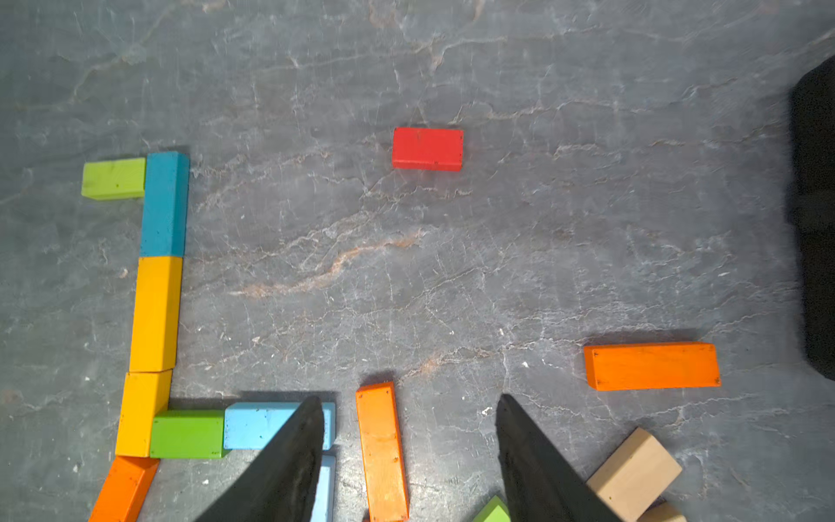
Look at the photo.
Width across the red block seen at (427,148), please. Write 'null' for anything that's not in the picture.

3.4 centimeters.

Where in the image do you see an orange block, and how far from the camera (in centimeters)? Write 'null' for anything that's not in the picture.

(381,451), 22.5 centimeters

